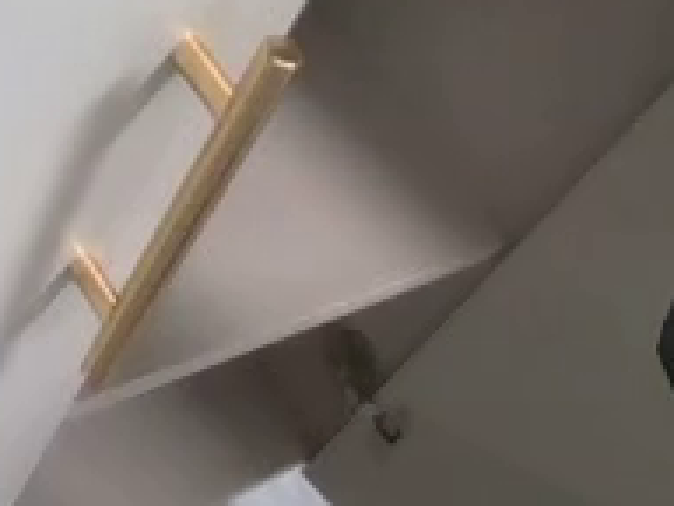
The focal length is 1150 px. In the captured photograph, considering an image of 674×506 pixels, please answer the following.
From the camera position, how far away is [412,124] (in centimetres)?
83.1

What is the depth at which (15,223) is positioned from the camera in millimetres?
370

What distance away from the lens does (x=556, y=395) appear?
2.658 feet

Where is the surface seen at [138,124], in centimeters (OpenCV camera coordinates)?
(-6.5, -4.1, 37.4)

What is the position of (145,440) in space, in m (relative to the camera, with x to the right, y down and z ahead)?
(-0.154, 0.151, 0.909)

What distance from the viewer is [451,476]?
2.924 feet

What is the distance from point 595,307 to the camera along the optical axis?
771 mm

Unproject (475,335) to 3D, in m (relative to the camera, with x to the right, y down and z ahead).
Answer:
(0.096, 0.061, 0.840)

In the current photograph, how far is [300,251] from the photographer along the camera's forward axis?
27.17 inches

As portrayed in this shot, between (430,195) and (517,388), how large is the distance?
153 millimetres

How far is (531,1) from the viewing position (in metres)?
0.765

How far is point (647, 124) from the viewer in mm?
726

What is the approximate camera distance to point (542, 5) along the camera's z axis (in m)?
0.760

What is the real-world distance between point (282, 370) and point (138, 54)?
2.207ft
